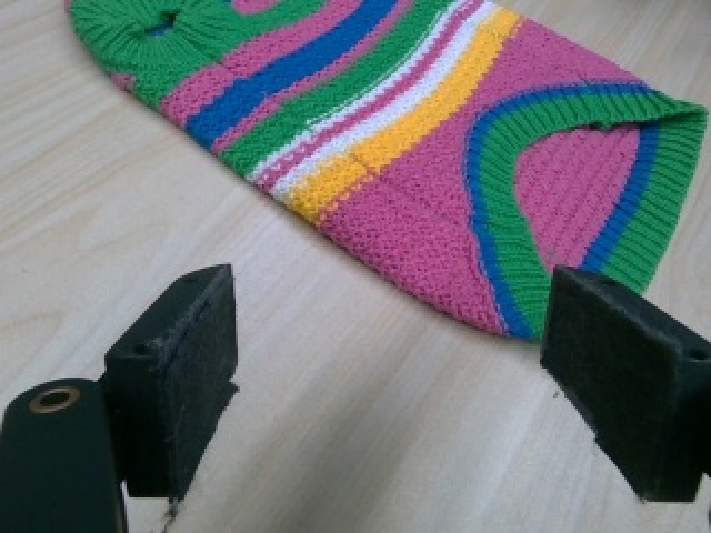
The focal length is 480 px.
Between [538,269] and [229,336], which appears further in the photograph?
[538,269]

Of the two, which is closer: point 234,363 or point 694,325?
point 234,363

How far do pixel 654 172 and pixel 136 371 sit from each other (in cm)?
20.7

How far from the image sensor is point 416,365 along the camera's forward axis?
5.76 inches

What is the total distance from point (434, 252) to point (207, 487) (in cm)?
9.5

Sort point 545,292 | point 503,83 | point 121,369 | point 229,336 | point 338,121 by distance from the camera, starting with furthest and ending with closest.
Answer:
point 503,83 → point 338,121 → point 545,292 → point 229,336 → point 121,369

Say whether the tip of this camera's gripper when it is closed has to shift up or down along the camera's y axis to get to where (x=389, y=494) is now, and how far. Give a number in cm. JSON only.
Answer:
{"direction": "down", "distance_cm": 5.4}

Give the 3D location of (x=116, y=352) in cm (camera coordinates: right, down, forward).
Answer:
(-3.3, 1.2, 6.6)

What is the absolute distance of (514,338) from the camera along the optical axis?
0.155 m

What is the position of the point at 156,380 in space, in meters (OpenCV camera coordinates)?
(-0.027, 0.016, 0.065)

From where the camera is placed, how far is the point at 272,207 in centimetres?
16.8

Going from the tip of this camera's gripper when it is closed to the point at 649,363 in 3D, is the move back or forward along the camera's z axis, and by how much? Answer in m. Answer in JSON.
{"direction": "back", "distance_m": 0.042}

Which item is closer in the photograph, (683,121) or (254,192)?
(254,192)

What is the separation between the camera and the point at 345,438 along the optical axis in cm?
13.2

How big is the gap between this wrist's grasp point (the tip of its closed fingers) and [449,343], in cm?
4.8

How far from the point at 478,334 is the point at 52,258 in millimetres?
136

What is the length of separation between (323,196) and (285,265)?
26 mm

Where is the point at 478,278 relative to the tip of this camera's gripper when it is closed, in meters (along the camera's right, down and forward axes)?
(0.031, -0.003, 0.042)

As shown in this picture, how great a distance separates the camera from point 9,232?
14.8 centimetres

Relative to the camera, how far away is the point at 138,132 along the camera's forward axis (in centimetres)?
17.5

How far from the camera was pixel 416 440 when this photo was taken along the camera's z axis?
0.135 meters

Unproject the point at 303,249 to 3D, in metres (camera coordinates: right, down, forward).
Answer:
(-0.017, -0.006, 0.161)

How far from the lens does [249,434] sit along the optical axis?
5.09 inches

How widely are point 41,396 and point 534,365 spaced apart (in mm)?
133

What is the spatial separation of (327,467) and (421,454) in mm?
26

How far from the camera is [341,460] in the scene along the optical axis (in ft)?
0.424

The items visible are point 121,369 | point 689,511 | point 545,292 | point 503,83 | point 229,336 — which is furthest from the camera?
point 503,83
